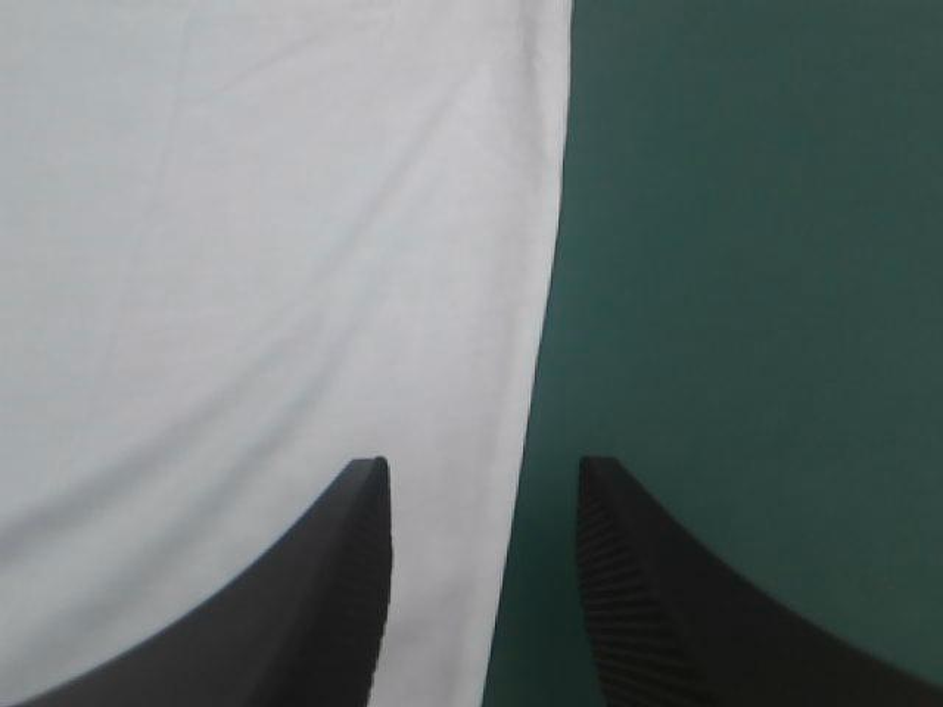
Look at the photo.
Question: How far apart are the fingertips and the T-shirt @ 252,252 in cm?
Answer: That's about 17.6 cm.

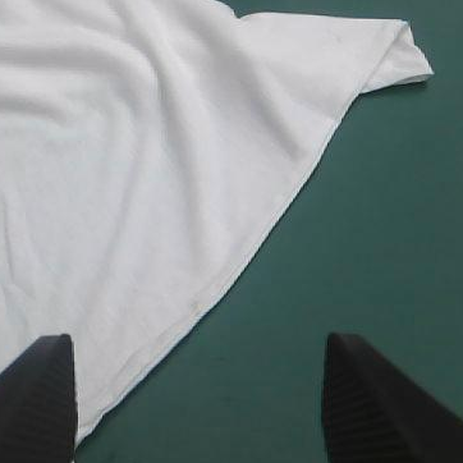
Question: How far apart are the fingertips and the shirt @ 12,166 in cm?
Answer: That's about 31.7 cm.

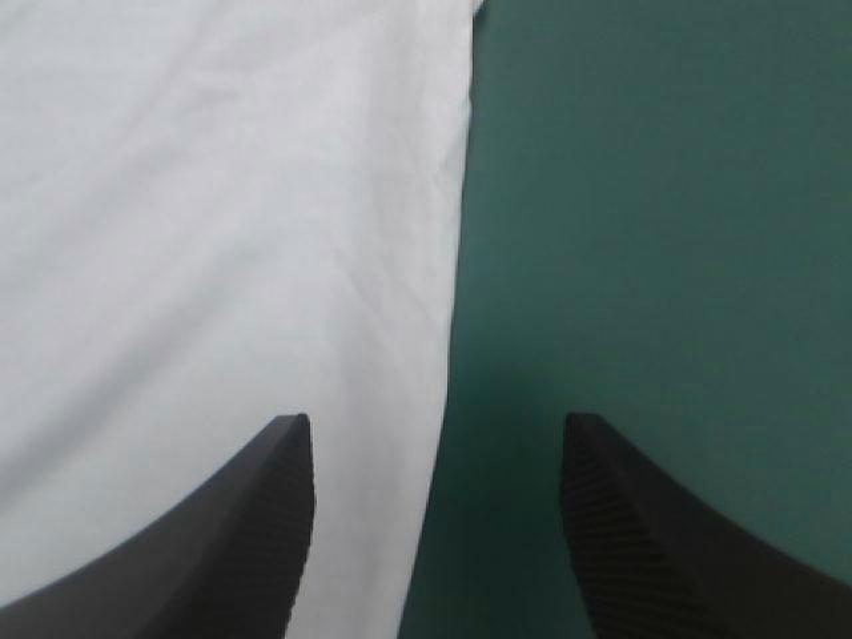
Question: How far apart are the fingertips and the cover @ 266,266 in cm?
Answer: That's about 9.3 cm.

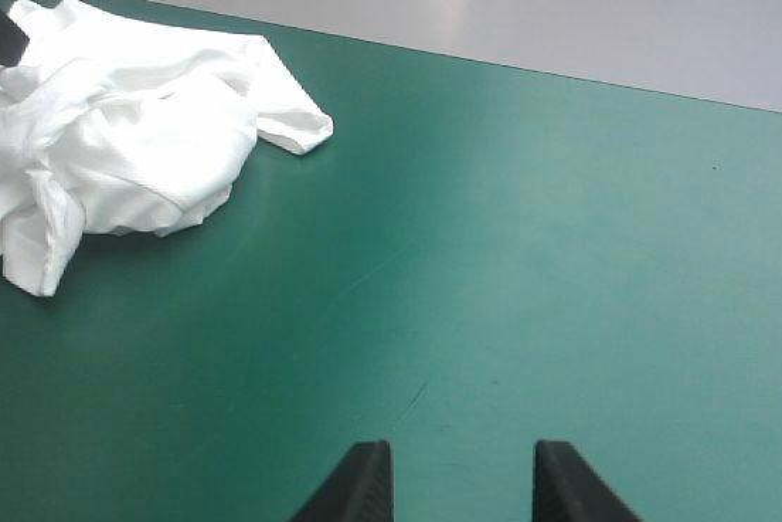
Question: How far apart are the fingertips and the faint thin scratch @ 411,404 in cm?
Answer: That's about 21.9 cm.

